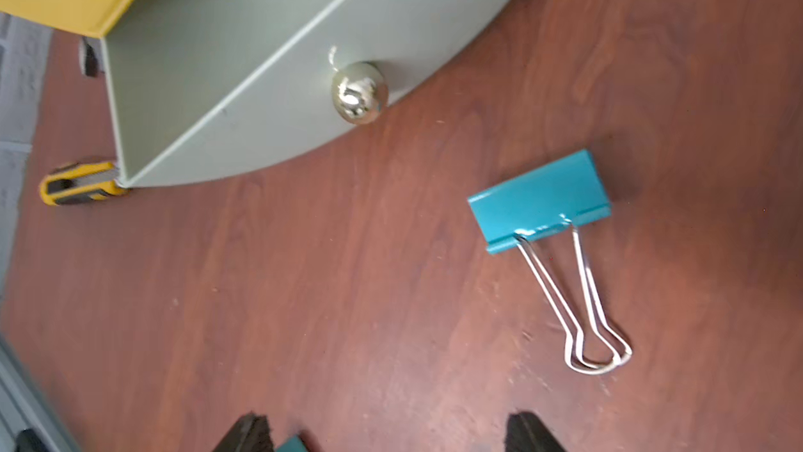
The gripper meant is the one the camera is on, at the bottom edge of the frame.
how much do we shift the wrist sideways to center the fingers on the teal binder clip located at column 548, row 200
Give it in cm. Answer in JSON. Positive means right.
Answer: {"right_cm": 6.1}
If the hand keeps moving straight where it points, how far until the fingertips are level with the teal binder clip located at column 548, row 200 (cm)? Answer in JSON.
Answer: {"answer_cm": 9.2}
